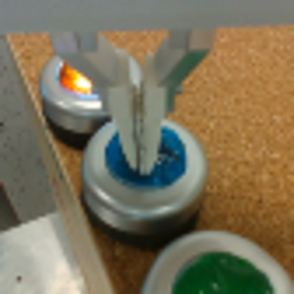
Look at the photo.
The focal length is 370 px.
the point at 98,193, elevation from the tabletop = 1.4 inches
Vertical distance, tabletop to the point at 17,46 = 0.0 inches
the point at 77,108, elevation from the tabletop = 1.3 inches
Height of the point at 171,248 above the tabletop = 1.4 inches
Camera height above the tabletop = 7.5 inches
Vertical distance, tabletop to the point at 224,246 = 1.4 inches
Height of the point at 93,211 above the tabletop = 0.7 inches
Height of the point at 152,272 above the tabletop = 1.3 inches
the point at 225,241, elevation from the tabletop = 1.4 inches
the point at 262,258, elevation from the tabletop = 1.4 inches
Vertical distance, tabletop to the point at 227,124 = 0.0 inches
